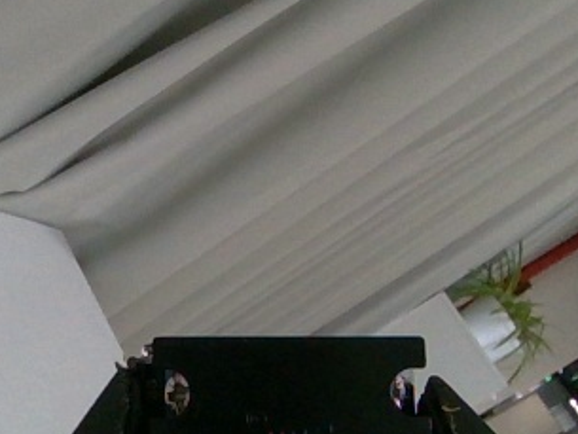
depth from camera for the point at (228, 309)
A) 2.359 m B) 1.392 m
B
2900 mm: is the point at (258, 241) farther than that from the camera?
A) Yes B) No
B
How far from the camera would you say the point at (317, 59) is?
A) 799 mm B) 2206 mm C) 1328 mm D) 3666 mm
A
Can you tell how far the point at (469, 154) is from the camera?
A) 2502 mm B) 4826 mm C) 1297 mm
C
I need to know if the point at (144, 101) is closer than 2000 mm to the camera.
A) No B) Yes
B
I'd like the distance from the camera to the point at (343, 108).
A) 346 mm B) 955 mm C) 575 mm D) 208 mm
B
